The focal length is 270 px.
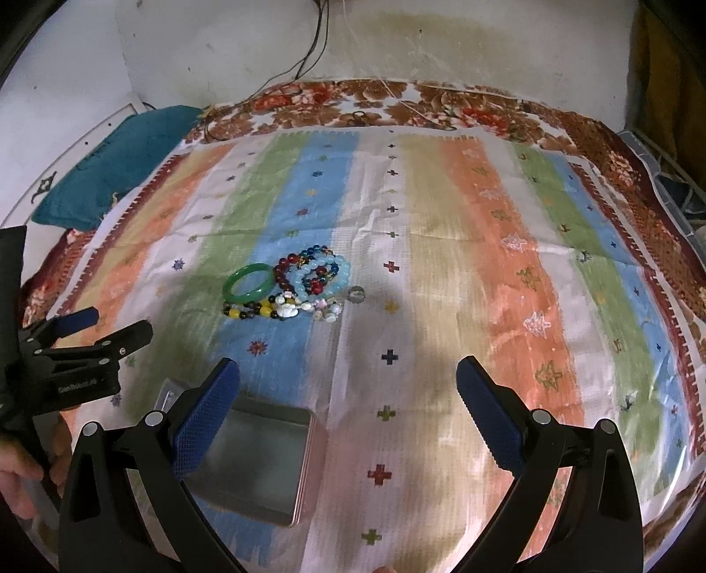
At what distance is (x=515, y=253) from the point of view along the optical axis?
0.339 m

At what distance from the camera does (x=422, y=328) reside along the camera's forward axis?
281 millimetres

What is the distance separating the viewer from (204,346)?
28.2 centimetres

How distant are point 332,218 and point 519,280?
28.4 centimetres

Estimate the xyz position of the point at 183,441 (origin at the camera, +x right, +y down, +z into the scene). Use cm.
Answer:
(-5.1, 4.6, 6.0)

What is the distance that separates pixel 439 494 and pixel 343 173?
1.648 ft

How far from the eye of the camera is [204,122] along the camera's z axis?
0.743 meters

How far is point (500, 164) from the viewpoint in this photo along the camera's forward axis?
49.7cm

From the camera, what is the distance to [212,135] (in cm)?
70.0

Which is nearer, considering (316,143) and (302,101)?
(316,143)

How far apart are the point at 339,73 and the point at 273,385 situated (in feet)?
3.136

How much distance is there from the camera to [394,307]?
0.299 meters

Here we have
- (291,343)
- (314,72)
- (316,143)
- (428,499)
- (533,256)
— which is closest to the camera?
(428,499)

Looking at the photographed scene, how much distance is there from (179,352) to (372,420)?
236 mm

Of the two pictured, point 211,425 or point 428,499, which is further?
point 428,499

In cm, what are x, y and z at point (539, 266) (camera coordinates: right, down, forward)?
(27.1, -3.2, 32.4)

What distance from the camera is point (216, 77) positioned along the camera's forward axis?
712 mm

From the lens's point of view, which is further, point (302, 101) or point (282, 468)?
point (302, 101)

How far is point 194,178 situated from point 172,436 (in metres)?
0.661

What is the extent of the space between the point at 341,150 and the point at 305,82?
492 millimetres

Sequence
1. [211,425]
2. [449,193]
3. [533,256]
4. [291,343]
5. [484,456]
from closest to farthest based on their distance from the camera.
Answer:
1. [211,425]
2. [484,456]
3. [291,343]
4. [533,256]
5. [449,193]

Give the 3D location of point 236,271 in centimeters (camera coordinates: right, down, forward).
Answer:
(-16.1, -2.4, 35.4)

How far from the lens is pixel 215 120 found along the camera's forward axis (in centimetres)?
74.0
